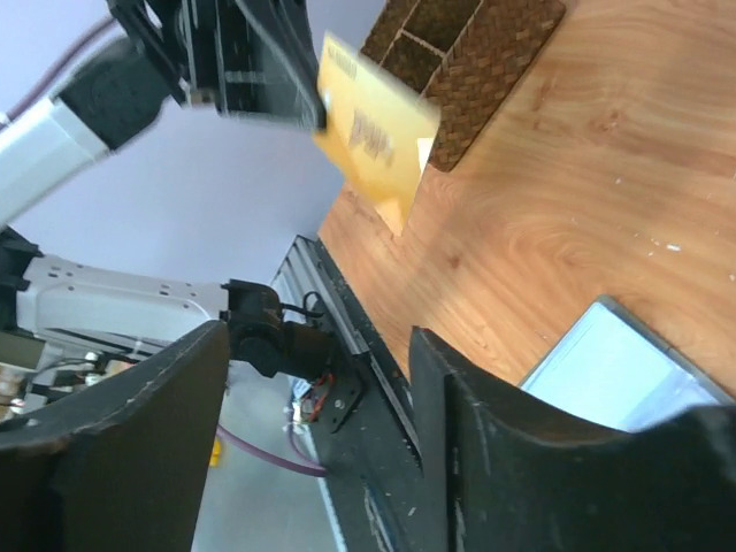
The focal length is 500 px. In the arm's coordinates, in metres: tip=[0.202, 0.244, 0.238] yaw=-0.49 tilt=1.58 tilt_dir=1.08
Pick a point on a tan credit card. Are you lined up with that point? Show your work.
Tan credit card: pixel (373, 140)
Spot straight below the gripper: (700, 472)
Gap right in the image: about 0.011 m (as if seen from straight overhead; perspective puts the point's pixel left of the landing spot)
Gap up in the image: about 0.100 m
Image right, in the arm's axes = (cos(yaw), sin(yaw)) = (cos(-0.49), sin(-0.49)) = (0.882, -0.471)
Image up, in the arm's axes = (-sin(yaw), cos(yaw)) = (0.471, 0.882)
Move = gap right * image right + gap up * image up = 0.011 * (0.882, -0.471) + 0.100 * (0.471, 0.882) = (0.057, 0.083) m
New position = tip + move = (0.202, 0.244) + (0.057, 0.083) = (0.259, 0.327) m
Length of the move = sqrt(0.057^2 + 0.083^2) = 0.101 m
Lined up (within 0.02 m)? 0.101 >= 0.02, so no
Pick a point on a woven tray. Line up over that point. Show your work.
Woven tray: pixel (458, 46)
Spot straight below the gripper: (700, 472)
Gap right in the image: about -0.007 m
Gap up in the image: about 0.369 m
Image right, in the arm's axes = (cos(yaw), sin(yaw)) = (cos(-0.49), sin(-0.49)) = (0.882, -0.471)
Image up, in the arm's axes = (-sin(yaw), cos(yaw)) = (0.471, 0.882)
Move = gap right * image right + gap up * image up = -0.007 * (0.882, -0.471) + 0.369 * (0.471, 0.882) = (0.168, 0.329) m
New position = tip + move = (0.202, 0.244) + (0.168, 0.329) = (0.370, 0.573) m
Length of the move = sqrt(0.168^2 + 0.329^2) = 0.369 m
Lined up before moving (within 0.02 m)? 0.369 >= 0.02, so no
